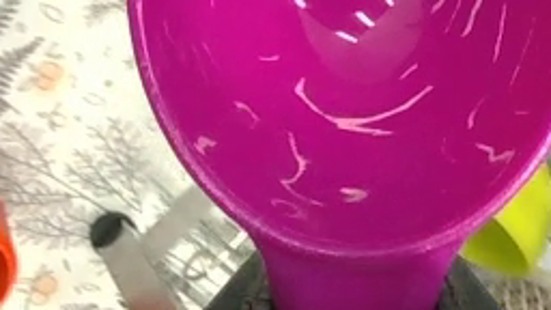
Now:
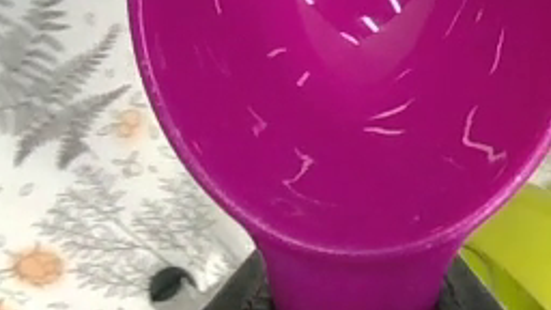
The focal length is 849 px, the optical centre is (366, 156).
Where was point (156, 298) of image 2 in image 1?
[98, 244]
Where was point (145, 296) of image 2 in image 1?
[87, 243]
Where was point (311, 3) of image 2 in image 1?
moved
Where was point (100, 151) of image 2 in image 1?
[22, 107]
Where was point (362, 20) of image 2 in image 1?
moved
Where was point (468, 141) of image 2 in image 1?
moved
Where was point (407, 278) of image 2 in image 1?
on the gripper
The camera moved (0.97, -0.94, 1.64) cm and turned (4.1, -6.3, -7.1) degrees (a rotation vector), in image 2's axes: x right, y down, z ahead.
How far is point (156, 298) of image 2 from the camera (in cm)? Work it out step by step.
In image 1: (98, 244)
Lens distortion: small
Corrected for the turn = (98, 244) rotated by (-4.1, 6.3, 7.1) degrees = (183, 275)
Parallax in x = 183 - 156 = 27 px
Pixels from centre = 183 - 366 = -183 px
Depth = (focal length * move right - pixels from centre * move ahead) / parallax = (849 * 0.97 - (-183) * 1.64) / 27 = (823.53 - (-300.12)) / 27 = 1123.65 / 27 = 41.6 cm
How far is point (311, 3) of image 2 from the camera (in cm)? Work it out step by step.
In image 1: it moved, so can't triangulate
Estimated depth: about 10.6 cm
